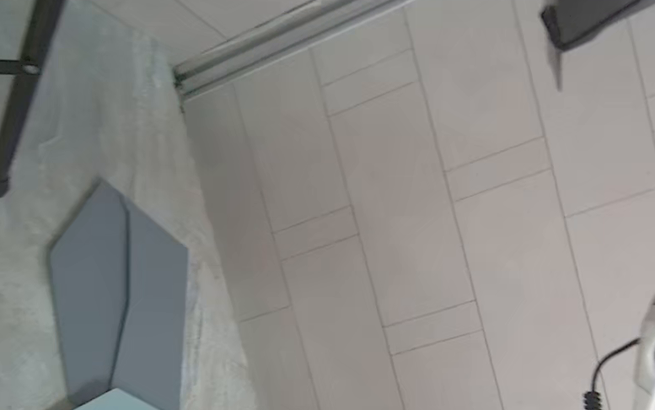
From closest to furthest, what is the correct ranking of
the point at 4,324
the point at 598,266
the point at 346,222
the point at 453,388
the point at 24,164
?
the point at 4,324 → the point at 24,164 → the point at 598,266 → the point at 453,388 → the point at 346,222

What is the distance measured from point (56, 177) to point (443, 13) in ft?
1.539

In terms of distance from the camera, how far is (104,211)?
23.55 inches

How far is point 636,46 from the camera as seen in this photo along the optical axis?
2.175 ft

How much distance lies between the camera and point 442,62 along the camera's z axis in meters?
0.745

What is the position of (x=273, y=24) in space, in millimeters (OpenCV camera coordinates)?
(-60, -202, 802)

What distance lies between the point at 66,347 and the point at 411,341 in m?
0.404

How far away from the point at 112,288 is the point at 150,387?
0.094 m

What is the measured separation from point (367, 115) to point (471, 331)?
295mm

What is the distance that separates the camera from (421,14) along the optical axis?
0.760 m

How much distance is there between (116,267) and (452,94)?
431 millimetres

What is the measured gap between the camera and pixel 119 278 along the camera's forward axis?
581 mm

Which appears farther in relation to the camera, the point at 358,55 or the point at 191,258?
the point at 358,55

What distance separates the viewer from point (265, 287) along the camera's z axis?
811 millimetres

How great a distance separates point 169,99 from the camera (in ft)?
2.555

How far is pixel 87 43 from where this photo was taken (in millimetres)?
671

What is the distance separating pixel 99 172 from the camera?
617 mm

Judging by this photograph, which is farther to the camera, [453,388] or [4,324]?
[453,388]

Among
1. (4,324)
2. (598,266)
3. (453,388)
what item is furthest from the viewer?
(453,388)

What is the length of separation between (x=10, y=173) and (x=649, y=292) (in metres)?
0.657

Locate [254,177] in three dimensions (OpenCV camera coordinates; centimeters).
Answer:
(-9.5, -2.6, 82.8)

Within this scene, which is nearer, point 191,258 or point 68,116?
point 68,116

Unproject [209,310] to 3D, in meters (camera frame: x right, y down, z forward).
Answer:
(-0.137, 0.121, 0.693)
